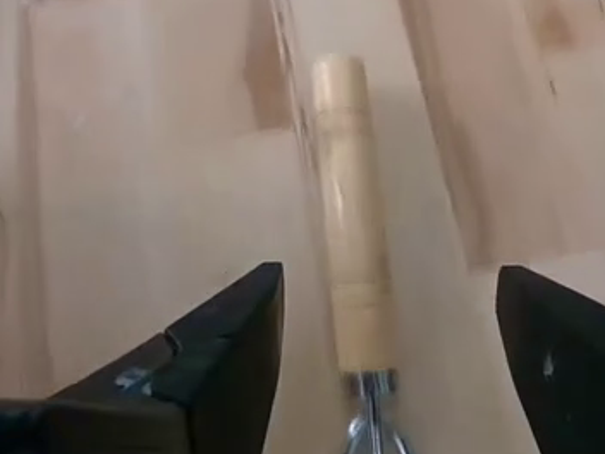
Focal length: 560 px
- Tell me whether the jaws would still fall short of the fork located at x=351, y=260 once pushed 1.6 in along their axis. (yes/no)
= Yes.
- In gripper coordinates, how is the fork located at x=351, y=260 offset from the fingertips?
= Left by 0.3 in, down by 0.8 in and forward by 2.3 in.
